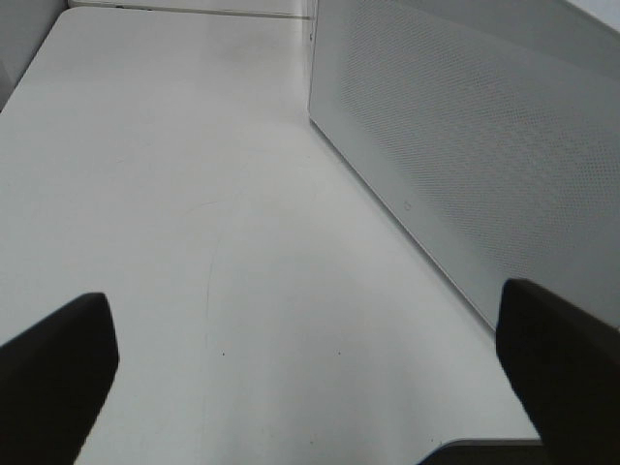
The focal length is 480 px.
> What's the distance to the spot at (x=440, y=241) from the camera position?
about 16.5 inches
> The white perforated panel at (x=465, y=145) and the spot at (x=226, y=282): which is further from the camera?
the spot at (x=226, y=282)
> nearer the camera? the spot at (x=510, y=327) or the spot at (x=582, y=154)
the spot at (x=510, y=327)
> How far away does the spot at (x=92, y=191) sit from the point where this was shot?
about 18.3 inches
